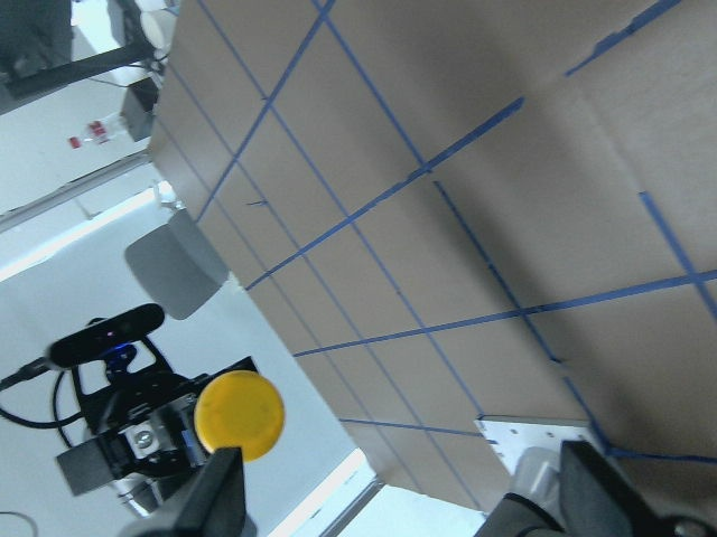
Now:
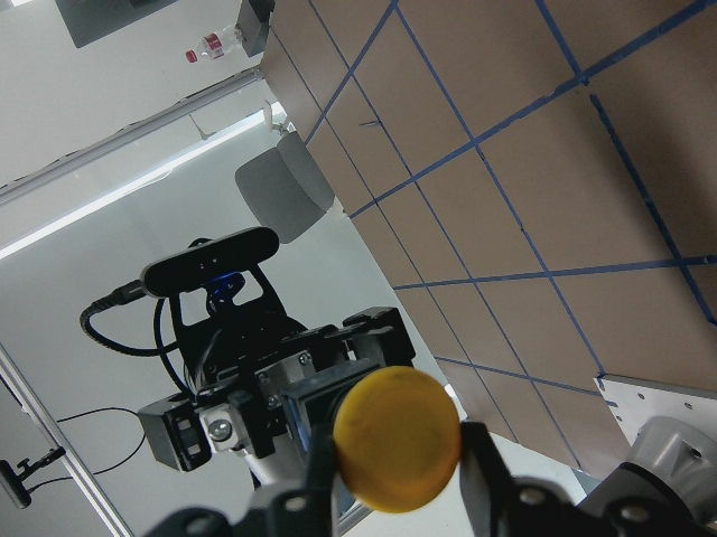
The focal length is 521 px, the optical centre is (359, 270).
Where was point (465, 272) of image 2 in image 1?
[356, 334]
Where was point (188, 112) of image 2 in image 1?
[72, 196]
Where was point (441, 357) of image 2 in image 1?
[345, 418]
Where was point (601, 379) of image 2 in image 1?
[481, 421]
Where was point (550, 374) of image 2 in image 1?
[440, 421]
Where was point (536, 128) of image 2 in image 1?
[397, 207]
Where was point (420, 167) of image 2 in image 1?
[306, 241]
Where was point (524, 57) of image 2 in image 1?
[381, 150]
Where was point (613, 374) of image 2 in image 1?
[490, 414]
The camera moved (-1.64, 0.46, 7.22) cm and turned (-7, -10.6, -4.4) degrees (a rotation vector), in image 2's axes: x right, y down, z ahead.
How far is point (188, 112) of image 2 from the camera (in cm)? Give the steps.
Match in image 1: (72, 196)
Lens distortion: small
Without the rotation = (72, 196) rotated by (7, 10.6, 4.4) degrees = (190, 121)
Parallax in y = 121 - 112 = 9 px, too small to triangulate
Estimated depth ≈ 139.3 cm
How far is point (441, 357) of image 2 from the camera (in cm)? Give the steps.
Match in image 1: (345, 418)
Lens distortion: small
Without the rotation = (345, 418) rotated by (7, 10.6, 4.4) degrees = (432, 354)
Parallax in x = 432 - 441 = -9 px, too small to triangulate
Estimated depth ≈ 146.7 cm
